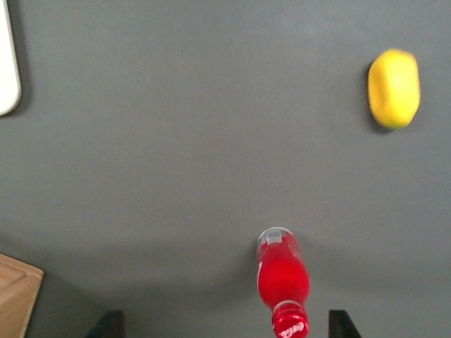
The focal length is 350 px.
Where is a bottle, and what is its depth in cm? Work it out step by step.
Location: (282, 281)
Opposite edges: (257, 286), (309, 284)
Size in the image = sqrt((309 - 257)^2 + (286 - 284)^2) = 52 px
True size: about 4.5 cm
Distance = focal length * true size / size in the image = 350 * 4.5 / 52 = 30.3 cm
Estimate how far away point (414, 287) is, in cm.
44.9
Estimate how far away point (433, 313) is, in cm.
45.7
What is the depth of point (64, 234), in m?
0.433
